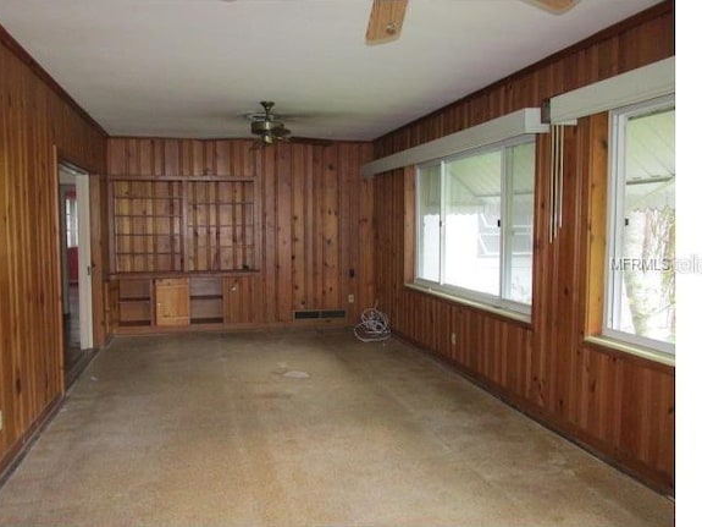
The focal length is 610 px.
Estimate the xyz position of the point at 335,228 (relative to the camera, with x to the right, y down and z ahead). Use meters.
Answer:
(-0.21, -0.48, 8.29)

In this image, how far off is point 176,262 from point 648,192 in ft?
20.3

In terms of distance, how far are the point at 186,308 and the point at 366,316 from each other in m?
2.32

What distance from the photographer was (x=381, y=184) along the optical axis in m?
7.85

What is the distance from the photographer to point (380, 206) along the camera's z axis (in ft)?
26.0

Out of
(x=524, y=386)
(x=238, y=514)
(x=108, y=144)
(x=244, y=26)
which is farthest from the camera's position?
(x=108, y=144)

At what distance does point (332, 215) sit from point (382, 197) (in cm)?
82

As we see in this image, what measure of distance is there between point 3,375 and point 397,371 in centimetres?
332

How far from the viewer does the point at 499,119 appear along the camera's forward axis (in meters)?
4.52

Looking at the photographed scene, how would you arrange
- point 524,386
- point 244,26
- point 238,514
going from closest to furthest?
point 238,514 < point 244,26 < point 524,386

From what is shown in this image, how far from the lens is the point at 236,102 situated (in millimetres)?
5566

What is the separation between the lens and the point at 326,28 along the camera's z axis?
11.5 ft

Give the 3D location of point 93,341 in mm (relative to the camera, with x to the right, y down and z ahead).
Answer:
(-2808, 852, 6752)

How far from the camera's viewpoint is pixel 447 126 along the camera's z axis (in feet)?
19.0

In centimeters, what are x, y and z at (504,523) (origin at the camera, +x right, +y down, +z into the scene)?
(71, 120, 282)

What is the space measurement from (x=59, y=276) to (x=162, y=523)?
8.98 feet

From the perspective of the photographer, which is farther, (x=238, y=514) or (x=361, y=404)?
(x=361, y=404)

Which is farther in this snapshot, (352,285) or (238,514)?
(352,285)

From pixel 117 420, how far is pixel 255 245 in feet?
13.1

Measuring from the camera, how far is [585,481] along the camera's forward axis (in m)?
3.26

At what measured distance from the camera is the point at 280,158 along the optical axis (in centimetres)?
808

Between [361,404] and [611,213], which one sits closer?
[611,213]

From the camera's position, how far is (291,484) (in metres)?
3.26
